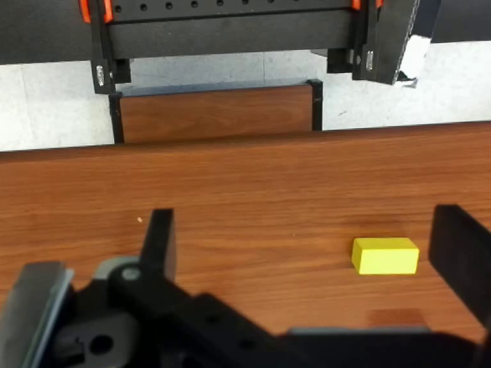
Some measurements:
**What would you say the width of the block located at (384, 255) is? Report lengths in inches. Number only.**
1.5

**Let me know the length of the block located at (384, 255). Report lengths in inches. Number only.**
2.7

